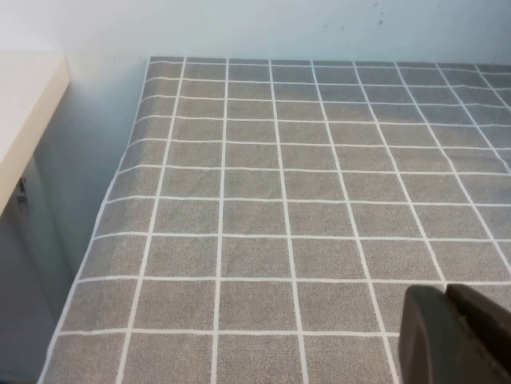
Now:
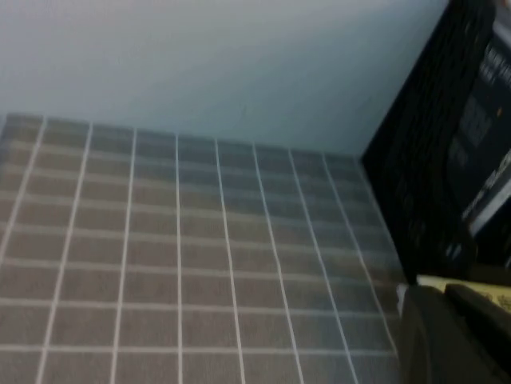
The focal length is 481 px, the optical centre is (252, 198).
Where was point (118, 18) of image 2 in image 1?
out of view
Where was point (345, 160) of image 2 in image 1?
[502, 69]
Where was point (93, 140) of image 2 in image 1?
[231, 71]
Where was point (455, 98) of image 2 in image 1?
out of view
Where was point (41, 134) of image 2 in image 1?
[183, 70]
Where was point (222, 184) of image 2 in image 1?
[368, 98]
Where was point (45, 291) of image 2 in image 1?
[211, 190]
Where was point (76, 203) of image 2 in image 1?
[225, 121]
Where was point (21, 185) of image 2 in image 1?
[172, 109]
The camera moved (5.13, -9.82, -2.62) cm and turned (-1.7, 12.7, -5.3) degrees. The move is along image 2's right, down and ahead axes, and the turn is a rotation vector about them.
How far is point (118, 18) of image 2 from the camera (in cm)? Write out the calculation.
In image 1: out of view, so can't triangulate
Depth by eye ≈ 48.0 cm
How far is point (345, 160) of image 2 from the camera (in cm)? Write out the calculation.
In image 1: (502, 69)
Lens distortion: small
Corrected for the turn = (502, 69) rotated by (1.7, -12.7, 5.3) degrees = (390, 82)
Parallax in y = 82 - 160 = -78 px
Pixels from centre = 82 - 198 = -116 px
Depth = (focal length × move down - pixels from centre × move ahead) / parallax = (481 × (-9.82) - (-116) × (-2.62)) / (-78) = (-4723.42 - 303.92) / (-78) = -5027.34 / (-78) = 64.5 cm
